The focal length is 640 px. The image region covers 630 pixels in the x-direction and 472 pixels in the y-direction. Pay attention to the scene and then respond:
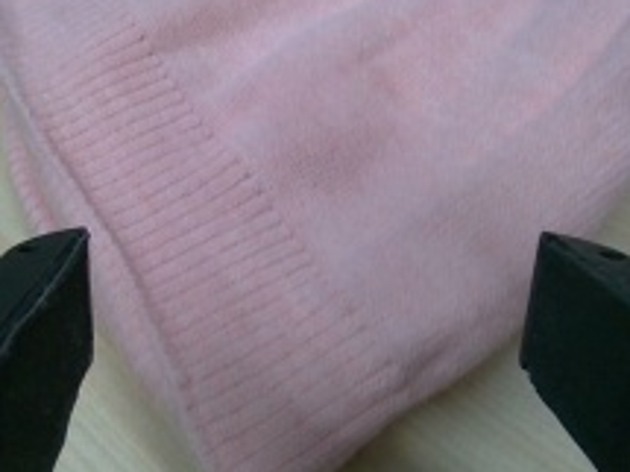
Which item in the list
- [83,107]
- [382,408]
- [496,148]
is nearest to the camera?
[382,408]

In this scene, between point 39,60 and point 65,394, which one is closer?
point 65,394

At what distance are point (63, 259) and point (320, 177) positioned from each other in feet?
0.30

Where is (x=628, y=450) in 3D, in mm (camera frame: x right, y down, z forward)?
(36, 25, 80)

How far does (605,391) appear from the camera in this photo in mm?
84

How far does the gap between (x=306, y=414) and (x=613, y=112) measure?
0.320 ft

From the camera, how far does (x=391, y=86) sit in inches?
6.99

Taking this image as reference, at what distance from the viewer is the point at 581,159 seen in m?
0.15

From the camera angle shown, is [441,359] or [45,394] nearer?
[45,394]

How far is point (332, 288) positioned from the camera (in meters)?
0.15

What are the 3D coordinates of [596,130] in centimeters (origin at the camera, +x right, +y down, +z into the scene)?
(6.3, -2.4, 15.2)

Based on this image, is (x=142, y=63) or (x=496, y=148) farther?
(x=142, y=63)

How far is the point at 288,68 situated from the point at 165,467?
0.11 metres

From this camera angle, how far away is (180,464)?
0.16 metres

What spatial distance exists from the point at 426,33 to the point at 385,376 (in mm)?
99

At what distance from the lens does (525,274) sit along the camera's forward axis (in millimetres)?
143

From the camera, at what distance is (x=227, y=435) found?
133 mm

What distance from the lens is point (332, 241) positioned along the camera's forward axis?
0.509 feet

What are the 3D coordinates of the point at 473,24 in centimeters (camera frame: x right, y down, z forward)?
(4.3, -5.8, 17.9)

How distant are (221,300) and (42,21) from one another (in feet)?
0.38

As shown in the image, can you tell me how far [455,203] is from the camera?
0.15 m

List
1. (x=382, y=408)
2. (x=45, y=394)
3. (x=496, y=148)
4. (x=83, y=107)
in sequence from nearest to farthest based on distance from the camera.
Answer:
(x=45, y=394) → (x=382, y=408) → (x=496, y=148) → (x=83, y=107)

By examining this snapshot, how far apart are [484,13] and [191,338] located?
118 mm
